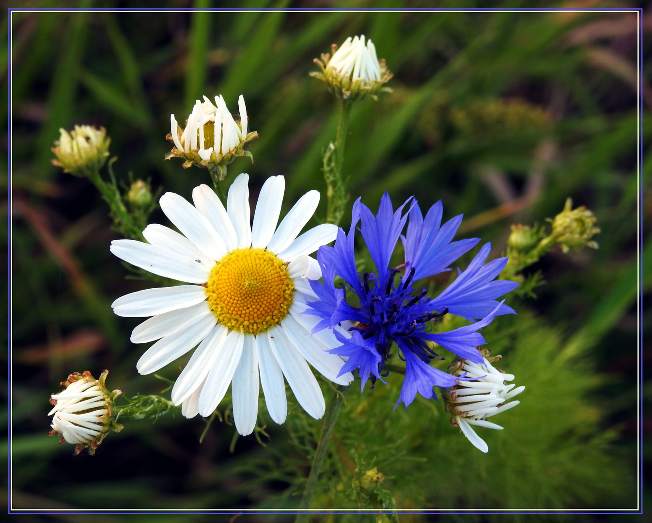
| breadth of the white daisy flower at x=234, y=300 (cm) | 4 |
| estimated width of the blue cornflower at x=401, y=299 (cm) | 3 |
